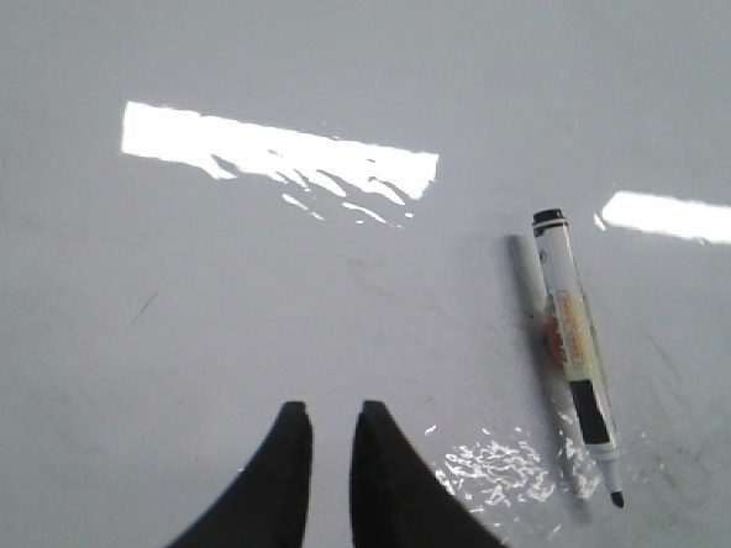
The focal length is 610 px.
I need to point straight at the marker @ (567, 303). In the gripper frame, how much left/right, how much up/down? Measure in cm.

right 10.8 centimetres and down 4.0 centimetres

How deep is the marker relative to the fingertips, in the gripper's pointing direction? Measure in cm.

approx. 15.9 centimetres

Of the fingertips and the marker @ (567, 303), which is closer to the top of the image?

the marker @ (567, 303)

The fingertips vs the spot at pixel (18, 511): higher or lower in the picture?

higher

